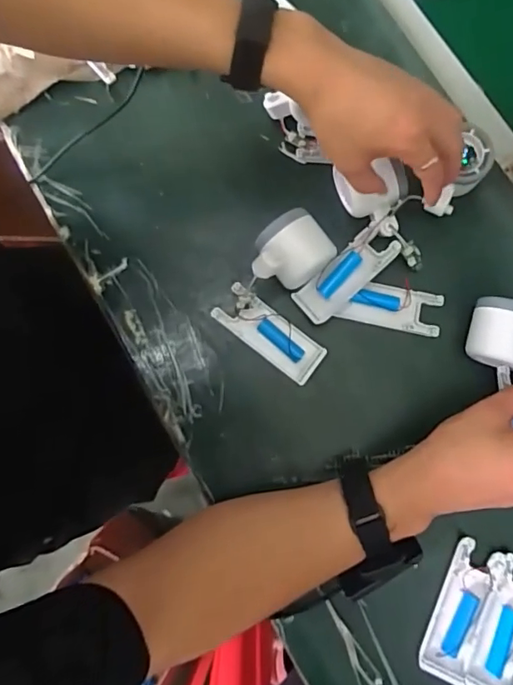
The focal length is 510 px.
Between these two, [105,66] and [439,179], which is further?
[105,66]

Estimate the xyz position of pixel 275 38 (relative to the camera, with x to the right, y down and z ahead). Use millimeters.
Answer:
(14, -212, 318)

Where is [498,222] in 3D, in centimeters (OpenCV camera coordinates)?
(24.4, -12.8, 47.1)

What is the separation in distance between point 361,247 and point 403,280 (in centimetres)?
5.7

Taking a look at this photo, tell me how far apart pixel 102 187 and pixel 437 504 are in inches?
16.30

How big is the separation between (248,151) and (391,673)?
48.4 cm

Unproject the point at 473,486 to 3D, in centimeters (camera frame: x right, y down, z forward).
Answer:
(15.8, 9.4, 37.1)

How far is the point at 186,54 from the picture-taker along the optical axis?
0.33m

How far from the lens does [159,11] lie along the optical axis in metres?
0.31

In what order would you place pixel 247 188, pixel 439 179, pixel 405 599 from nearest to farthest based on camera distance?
pixel 439 179, pixel 405 599, pixel 247 188

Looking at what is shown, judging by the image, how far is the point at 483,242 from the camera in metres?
0.48

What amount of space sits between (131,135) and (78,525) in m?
0.42

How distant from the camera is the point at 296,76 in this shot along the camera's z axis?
1.068ft

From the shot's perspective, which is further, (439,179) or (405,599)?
(405,599)

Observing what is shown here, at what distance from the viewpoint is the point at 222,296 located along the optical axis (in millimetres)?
486

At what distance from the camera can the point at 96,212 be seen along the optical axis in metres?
0.50

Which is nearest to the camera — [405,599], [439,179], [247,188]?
[439,179]

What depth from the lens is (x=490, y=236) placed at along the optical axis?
47.5cm

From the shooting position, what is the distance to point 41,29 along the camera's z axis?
0.32 metres

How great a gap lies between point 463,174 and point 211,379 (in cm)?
29.6

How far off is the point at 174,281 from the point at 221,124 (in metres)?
0.17

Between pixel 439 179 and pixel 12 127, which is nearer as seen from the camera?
pixel 439 179

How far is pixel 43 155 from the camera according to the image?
0.51 metres
